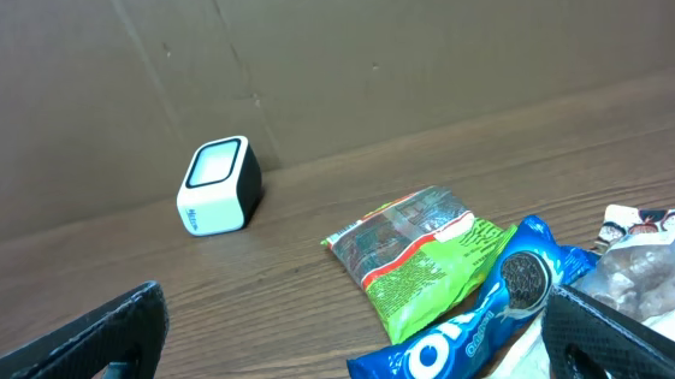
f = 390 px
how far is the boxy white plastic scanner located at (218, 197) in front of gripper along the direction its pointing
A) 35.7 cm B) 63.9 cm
A
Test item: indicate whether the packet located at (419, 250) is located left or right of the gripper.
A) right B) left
A
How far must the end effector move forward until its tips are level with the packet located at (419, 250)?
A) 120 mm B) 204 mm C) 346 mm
B
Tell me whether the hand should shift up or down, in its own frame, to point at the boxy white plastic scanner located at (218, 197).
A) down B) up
A
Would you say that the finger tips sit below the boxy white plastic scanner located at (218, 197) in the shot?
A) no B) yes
B
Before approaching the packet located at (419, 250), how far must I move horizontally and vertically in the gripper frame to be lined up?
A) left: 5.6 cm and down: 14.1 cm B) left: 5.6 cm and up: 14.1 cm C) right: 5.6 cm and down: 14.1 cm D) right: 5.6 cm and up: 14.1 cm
C
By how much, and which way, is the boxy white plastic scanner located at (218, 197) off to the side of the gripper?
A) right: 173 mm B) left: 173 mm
B
